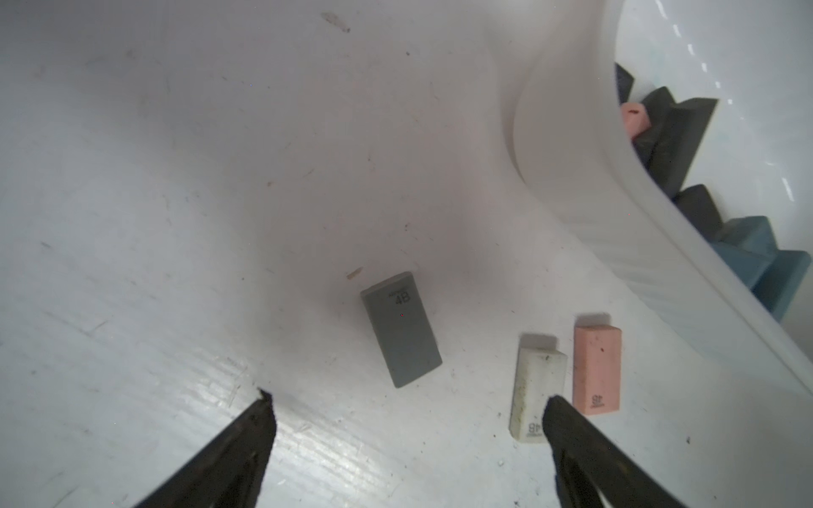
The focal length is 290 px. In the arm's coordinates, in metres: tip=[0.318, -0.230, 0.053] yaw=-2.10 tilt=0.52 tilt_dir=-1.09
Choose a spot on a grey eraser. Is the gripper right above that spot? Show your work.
Grey eraser: pixel (401, 328)
Where the gripper would land: (382, 364)
Gap right in the picture ≈ 0.009 m
Gap up in the picture ≈ 0.014 m
Picture right, in the arm's axes = (cos(yaw), sin(yaw)) = (cos(-2.10), sin(-2.10)) = (-0.505, -0.863)
Picture up, in the arm's axes = (-sin(yaw), cos(yaw)) = (0.863, -0.505)
Move = gap right * picture right + gap up * picture up = 0.009 * (-0.505, -0.863) + 0.014 * (0.863, -0.505) = (0.008, -0.015) m
Target = tip + move = (0.318, -0.230) + (0.008, -0.015) = (0.326, -0.245) m
Distance to move = sqrt(0.008^2 + (-0.015)^2) = 0.017 m
Lined up (within 0.02 m)? 0.017 < 0.02, so yes
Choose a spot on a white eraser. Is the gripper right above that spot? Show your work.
White eraser: pixel (534, 386)
Where the gripper would land: (382, 364)
Gap right in the picture ≈ 0.079 m
Gap up in the picture ≈ -0.019 m
Picture right, in the arm's axes = (cos(yaw), sin(yaw)) = (cos(-2.10), sin(-2.10)) = (-0.505, -0.863)
Picture up, in the arm's axes = (-sin(yaw), cos(yaw)) = (0.863, -0.505)
Move = gap right * picture right + gap up * picture up = 0.079 * (-0.505, -0.863) + (-0.019) * (0.863, -0.505) = (-0.056, -0.059) m
Target = tip + move = (0.318, -0.230) + (-0.056, -0.059) = (0.262, -0.289) m
Distance to move = sqrt((-0.056)^2 + (-0.059)^2) = 0.081 m
Lined up (within 0.02 m)? 0.081 >= 0.02, so no
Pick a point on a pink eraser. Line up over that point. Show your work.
Pink eraser: pixel (596, 363)
Where the gripper would land: (382, 364)
Gap right in the picture ≈ 0.120 m
Gap up in the picture ≈ -0.012 m
Picture right, in the arm's axes = (cos(yaw), sin(yaw)) = (cos(-2.10), sin(-2.10)) = (-0.505, -0.863)
Picture up, in the arm's axes = (-sin(yaw), cos(yaw)) = (0.863, -0.505)
Move = gap right * picture right + gap up * picture up = 0.120 * (-0.505, -0.863) + (-0.012) * (0.863, -0.505) = (-0.071, -0.098) m
Target = tip + move = (0.318, -0.230) + (-0.071, -0.098) = (0.247, -0.328) m
Distance to move = sqrt((-0.071)^2 + (-0.098)^2) = 0.121 m
Lined up before the move (within 0.02 m)? 0.121 >= 0.02, so no
